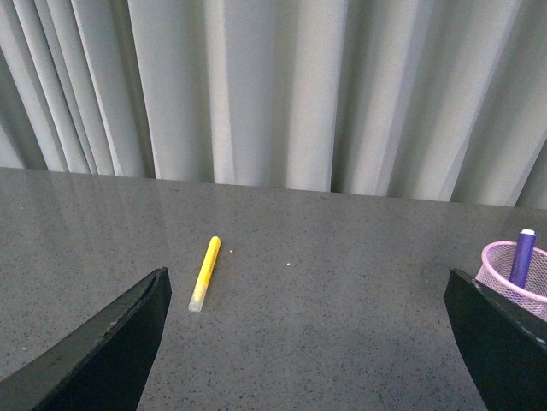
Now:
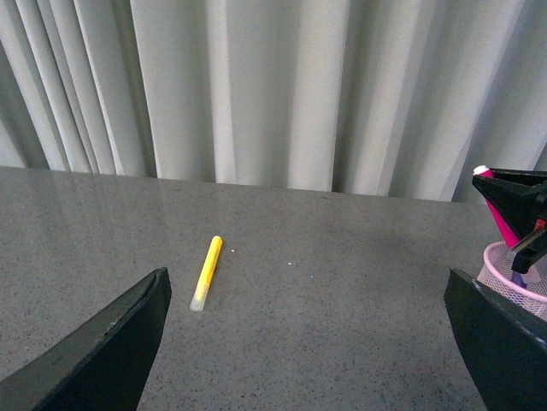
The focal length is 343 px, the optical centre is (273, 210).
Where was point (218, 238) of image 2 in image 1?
[216, 238]
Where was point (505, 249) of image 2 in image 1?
[503, 249]
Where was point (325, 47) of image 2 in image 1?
[323, 47]
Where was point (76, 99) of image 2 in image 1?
[74, 100]
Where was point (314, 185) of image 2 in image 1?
[312, 185]
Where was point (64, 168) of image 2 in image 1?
[63, 169]
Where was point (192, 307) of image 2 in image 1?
[191, 308]
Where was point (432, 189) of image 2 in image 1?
[430, 189]
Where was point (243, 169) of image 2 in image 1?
[241, 169]
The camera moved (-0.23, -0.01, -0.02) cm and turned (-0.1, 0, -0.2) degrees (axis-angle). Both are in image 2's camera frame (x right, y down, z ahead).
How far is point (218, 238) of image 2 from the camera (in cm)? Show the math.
Match in image 1: (216, 238)
Lens distortion: small
Corrected for the turn = (216, 238) rotated by (0.1, 0, 0.2) degrees = (216, 237)
Disparity in x = 216 - 218 = -2 px, too small to triangulate
Depth by eye: about 50.3 cm
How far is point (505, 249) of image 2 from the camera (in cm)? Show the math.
Match in image 1: (503, 249)
Lens distortion: small
Corrected for the turn = (503, 249) rotated by (0.1, 0, 0.2) degrees = (503, 249)
Disparity in x = 503 - 505 = -2 px, too small to triangulate
Depth by eye: about 38.2 cm
